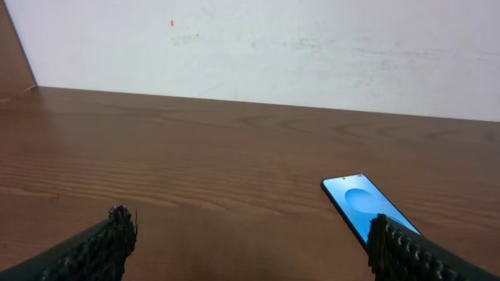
the phone @ x=356, y=197 sideways correction (cm; positive means right)	14.1
fingertip advance needed to reach the phone @ x=356, y=197 (cm)	20.2
